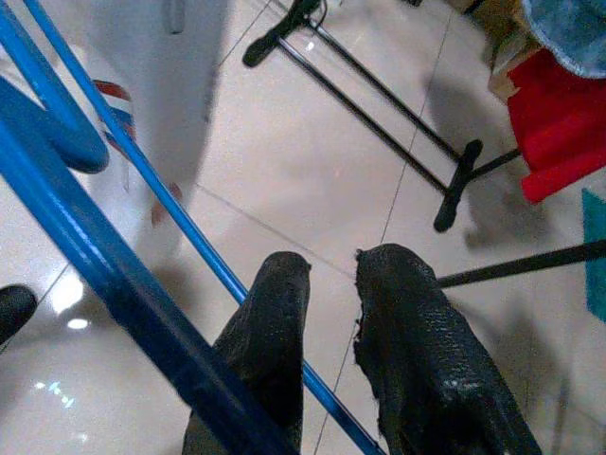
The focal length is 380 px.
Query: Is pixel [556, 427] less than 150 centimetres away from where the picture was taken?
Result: yep
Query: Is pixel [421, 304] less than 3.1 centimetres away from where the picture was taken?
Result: nope
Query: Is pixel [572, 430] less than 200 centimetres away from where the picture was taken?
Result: yep
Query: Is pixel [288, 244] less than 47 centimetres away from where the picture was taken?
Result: nope
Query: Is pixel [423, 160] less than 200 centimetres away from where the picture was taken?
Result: yep
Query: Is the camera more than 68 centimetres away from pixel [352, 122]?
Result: yep
